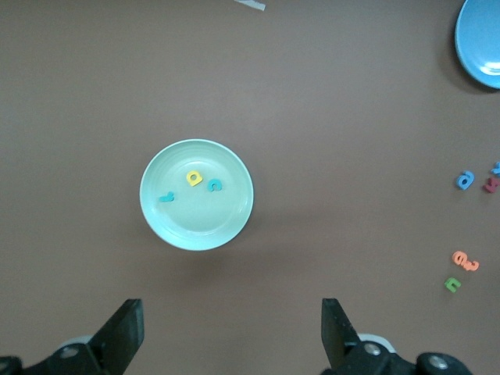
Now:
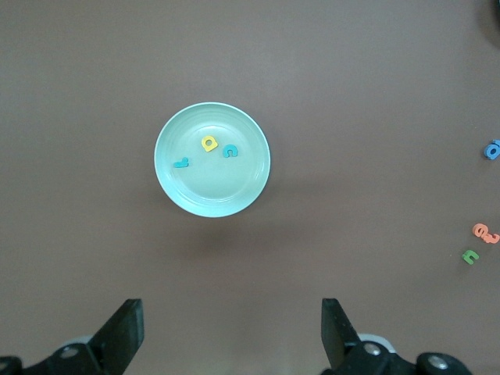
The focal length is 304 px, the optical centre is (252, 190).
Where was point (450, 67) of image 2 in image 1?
[418, 105]
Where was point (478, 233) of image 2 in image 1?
[458, 260]
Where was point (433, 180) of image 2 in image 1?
[411, 209]
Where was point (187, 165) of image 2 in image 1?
[172, 199]
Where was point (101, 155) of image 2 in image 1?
[88, 191]
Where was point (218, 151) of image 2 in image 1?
[203, 185]
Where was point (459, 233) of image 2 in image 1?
[440, 261]
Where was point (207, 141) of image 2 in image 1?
[192, 176]
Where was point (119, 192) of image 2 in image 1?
[104, 227]
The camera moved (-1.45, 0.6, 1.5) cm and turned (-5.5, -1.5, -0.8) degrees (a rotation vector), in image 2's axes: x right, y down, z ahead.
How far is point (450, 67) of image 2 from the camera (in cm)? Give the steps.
Match in image 1: (418, 105)
Lens distortion: small
Without the rotation = (418, 105) rotated by (5.5, 1.5, 0.8) degrees = (436, 74)
Shift in x = 436 − 450 = -14 px
Pixels from centre = 436 − 252 = 184 px
Depth = (focal length × move right − pixels from centre × move ahead) ÷ shift = (304 × (-1.45) − 184 × 1.5) ÷ (-14) = (-440.8 − 276) ÷ (-14) = -716.8 ÷ (-14) = 51.2 cm
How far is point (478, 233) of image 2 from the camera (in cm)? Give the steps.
Match in image 1: (458, 260)
Lens distortion: small
Without the rotation = (458, 260) rotated by (5.5, 1.5, 0.8) degrees = (465, 234)
Shift in x = 465 − 478 = -13 px
Pixels from centre = 465 − 252 = 213 px
Depth = (focal length × move right − pixels from centre × move ahead) ÷ shift = (304 × (-1.45) − 213 × 1.5) ÷ (-13) = (-440.8 − 319.5) ÷ (-13) = -760.3 ÷ (-13) = 58.5 cm
